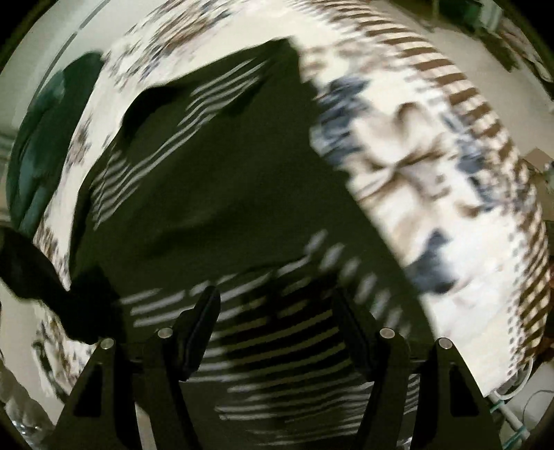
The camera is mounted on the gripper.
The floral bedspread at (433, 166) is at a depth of 4.9 in.
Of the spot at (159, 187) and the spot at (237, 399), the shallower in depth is the spot at (237, 399).
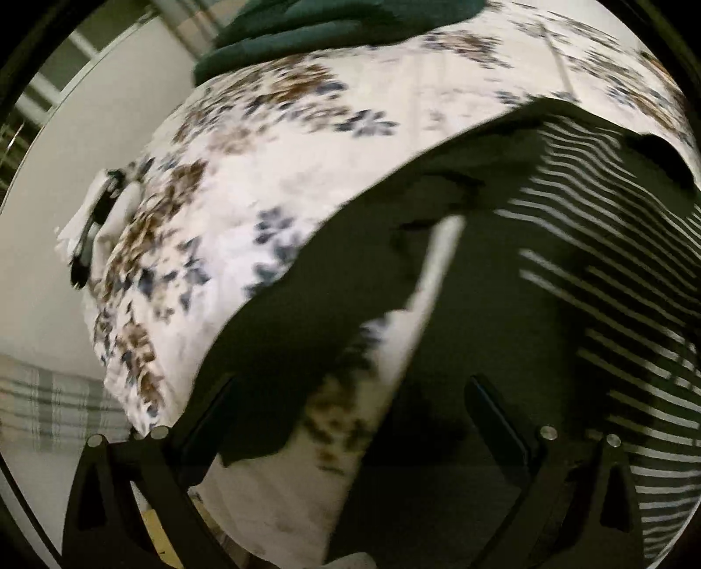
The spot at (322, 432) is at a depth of 7.5 in.
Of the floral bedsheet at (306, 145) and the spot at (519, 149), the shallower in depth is the spot at (519, 149).
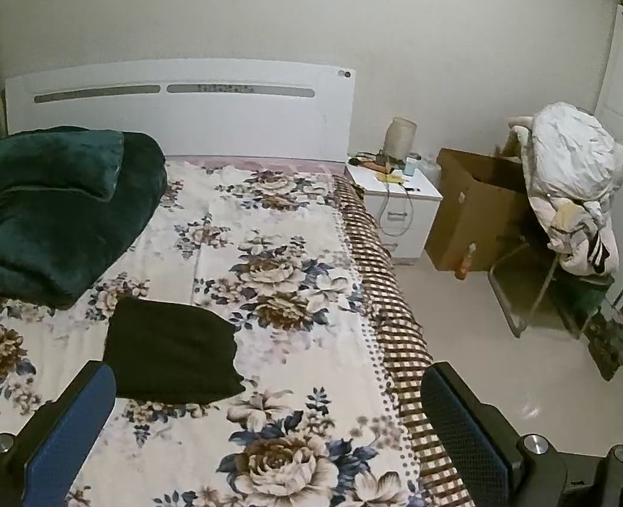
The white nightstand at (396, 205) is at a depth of 64.6 in.
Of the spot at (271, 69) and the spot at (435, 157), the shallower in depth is the spot at (271, 69).
